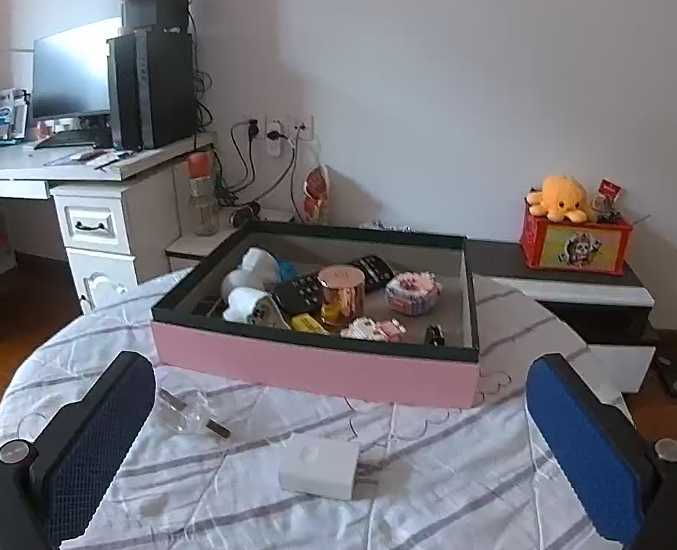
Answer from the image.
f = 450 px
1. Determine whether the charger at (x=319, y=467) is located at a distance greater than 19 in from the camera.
No.
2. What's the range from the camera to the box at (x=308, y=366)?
Around 34.9 cm.
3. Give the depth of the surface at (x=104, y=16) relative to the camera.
Around 138.4 cm.
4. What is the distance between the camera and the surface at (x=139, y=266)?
Around 118.7 cm.
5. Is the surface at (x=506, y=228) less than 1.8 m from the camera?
Yes.
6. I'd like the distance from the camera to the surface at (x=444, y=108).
Around 129.6 cm.
